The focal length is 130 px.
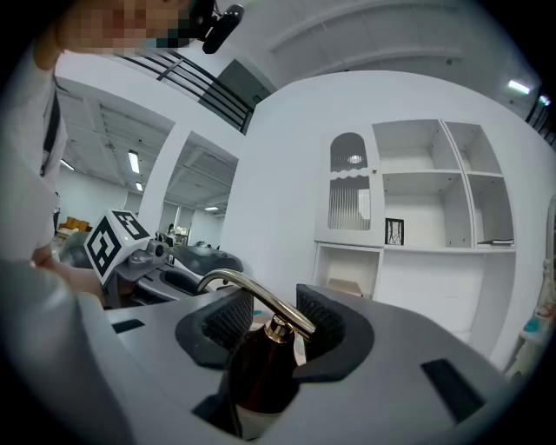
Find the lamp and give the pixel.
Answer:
(261, 369)

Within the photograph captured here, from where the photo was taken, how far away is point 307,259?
0.86 metres

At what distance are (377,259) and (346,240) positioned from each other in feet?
0.50

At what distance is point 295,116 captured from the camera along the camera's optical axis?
1.28 meters

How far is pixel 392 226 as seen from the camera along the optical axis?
56.6 centimetres

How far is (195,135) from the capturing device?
4.358ft

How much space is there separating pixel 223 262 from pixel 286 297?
0.52 meters

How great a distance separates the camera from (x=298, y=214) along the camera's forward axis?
0.99 m

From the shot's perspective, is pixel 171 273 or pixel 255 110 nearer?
pixel 171 273

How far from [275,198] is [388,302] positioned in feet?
3.61

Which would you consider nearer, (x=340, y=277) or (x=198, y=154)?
(x=340, y=277)

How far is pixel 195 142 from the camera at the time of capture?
4.814 ft

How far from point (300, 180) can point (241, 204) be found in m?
0.77

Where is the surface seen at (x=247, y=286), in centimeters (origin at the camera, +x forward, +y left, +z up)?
(9.5, 2.4, -5.2)

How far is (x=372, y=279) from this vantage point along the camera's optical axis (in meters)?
0.58

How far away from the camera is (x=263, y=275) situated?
3.505ft

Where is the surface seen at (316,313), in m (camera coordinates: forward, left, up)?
(0.078, -0.027, -0.065)

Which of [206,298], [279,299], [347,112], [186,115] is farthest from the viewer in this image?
[186,115]
